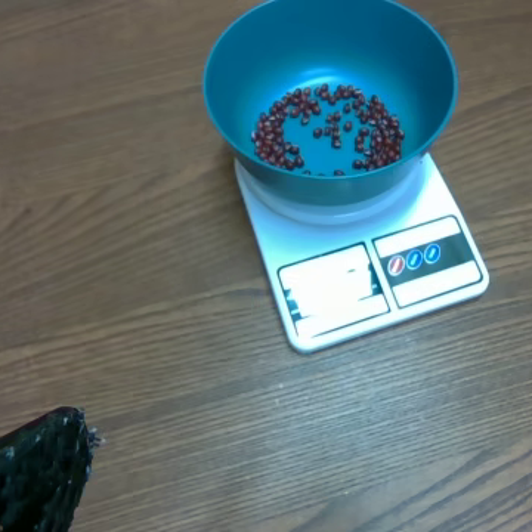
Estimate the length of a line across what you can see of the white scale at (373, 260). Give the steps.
Physical span ≈ 15.1 cm
Opposite edges: (264, 260), (454, 200)
Span in the image = √((454 − 264)² + (260 − 200)²) = 199 px
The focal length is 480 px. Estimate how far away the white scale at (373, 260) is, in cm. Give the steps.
Depth = focal length × physical span / span in the image = 480 × 15.1 / 199 = 36.4 cm
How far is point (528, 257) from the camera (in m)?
0.372
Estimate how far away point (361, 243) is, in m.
0.353
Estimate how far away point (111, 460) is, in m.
0.311
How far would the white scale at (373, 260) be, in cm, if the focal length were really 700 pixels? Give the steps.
Depth = focal length × physical span / span in the image = 700 × 15.1 / 199 = 53.1 cm
